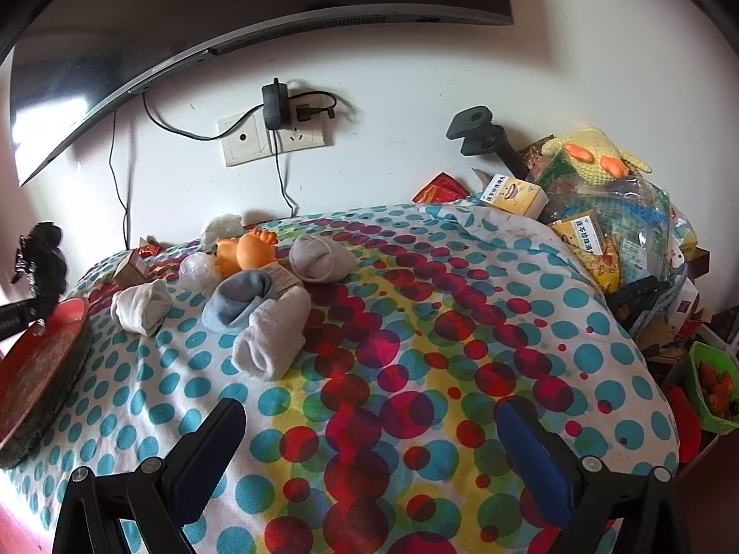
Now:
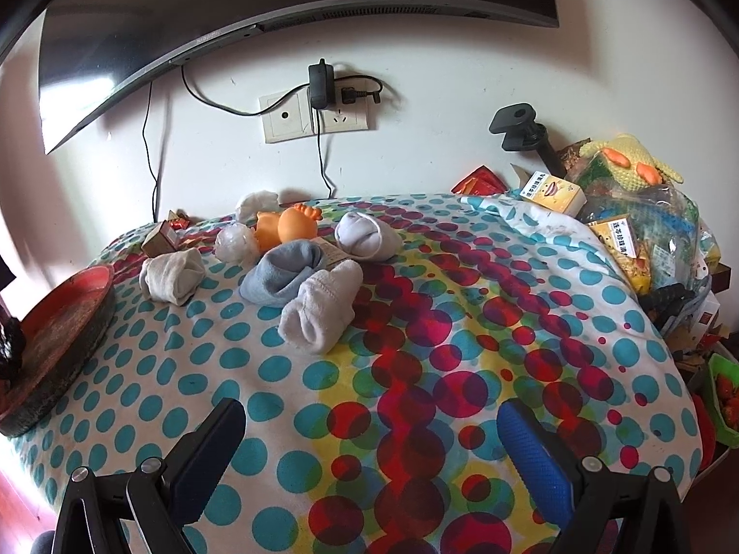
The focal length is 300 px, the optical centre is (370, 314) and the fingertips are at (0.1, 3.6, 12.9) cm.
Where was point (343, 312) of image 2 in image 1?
[292, 340]
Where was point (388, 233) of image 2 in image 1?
[339, 253]
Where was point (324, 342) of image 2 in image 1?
[274, 370]
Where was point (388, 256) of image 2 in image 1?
[342, 276]
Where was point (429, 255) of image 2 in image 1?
[383, 271]
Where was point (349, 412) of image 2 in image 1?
[299, 437]
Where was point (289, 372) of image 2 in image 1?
[246, 399]
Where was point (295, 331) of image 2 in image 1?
[247, 360]
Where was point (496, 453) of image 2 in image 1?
[441, 473]
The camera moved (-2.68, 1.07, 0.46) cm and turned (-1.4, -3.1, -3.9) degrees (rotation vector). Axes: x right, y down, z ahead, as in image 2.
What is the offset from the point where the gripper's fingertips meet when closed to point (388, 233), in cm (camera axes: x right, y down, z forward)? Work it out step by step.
Same point in image 1: (339, 253)
Lens distortion: small
Without the rotation = (339, 253) rotated by (1.4, 3.1, 3.9) degrees = (360, 244)
Parallax in x = 360 − 388 = -28 px
Pixels from centre = 360 − 370 = -10 px
Depth = (focal length × move right − pixels from centre × move ahead) / parallax = (300 × (-2.68) − (-10) × 0.46) / (-28) = (-804 − (-4.6)) / (-28) = -799.4 / (-28) = 28.6 cm
Right of the camera ≈ 1.7 cm
Down from the camera ≈ -8.0 cm
Offset = (right, down, depth) − fingertips = (1.7, -8.0, 28.6) − (0.1, 3.6, 12.9) = (1.6, -11.6, 15.7) cm
Would closing now pinch that exact spot? no
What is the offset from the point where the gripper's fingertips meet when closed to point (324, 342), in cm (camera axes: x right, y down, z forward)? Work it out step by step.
Same point in image 1: (274, 370)
Lens distortion: too large to triangulate
Depth ≈ 19.6 cm
Right of the camera = (x − centre x) × depth / focal length = (324 − 370) × 19.6 / 300 = -3.0 cm
Down from the camera = (y − centre y) × depth / focal length = (342 − 314) × 19.6 / 300 = 1.8 cm
Offset = (right, down, depth) − fingertips = (-3.0, 1.8, 19.6) − (0.1, 3.6, 12.9) = (-3.1, -1.8, 6.7) cm
Would closing now pinch that exact spot? no
